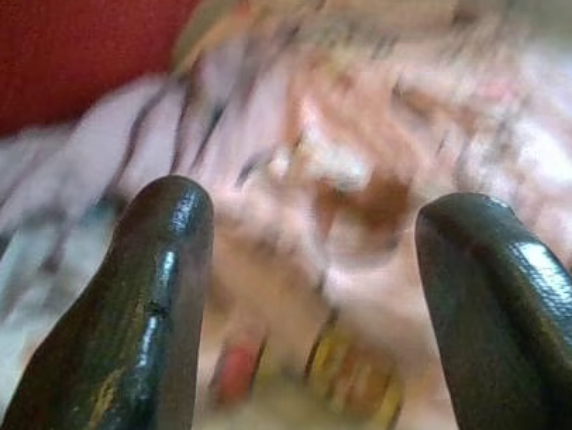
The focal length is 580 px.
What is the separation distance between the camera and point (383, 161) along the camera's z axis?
2.368ft

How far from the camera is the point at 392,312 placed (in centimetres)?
43.7

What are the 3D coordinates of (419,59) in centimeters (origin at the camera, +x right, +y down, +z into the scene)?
(25.3, -29.4, 107.3)

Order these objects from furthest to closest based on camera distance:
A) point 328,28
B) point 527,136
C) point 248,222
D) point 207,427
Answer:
point 328,28 → point 527,136 → point 248,222 → point 207,427

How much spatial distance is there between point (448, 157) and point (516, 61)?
0.52 m

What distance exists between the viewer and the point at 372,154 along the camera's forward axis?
0.74 m

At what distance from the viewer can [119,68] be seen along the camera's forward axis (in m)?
0.68

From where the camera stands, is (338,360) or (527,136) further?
(527,136)

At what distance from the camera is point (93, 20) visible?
1.855 feet

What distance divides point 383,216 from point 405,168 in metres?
0.18

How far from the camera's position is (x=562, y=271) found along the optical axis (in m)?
0.07

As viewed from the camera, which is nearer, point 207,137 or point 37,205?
point 37,205

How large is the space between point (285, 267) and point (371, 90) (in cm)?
51.5

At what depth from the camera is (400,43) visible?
1140mm

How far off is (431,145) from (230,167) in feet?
0.90

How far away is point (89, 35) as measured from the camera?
57.5cm

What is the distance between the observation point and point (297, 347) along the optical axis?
0.43 metres

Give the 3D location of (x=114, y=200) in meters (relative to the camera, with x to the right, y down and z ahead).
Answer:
(-0.143, -0.012, 0.475)

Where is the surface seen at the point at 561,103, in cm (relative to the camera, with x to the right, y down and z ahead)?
(46.9, -19.0, 96.7)

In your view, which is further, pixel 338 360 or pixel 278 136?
pixel 278 136

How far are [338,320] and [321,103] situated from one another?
46.9 cm

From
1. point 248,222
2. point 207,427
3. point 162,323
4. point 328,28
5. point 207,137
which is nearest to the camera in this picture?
point 162,323

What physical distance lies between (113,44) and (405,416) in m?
0.49
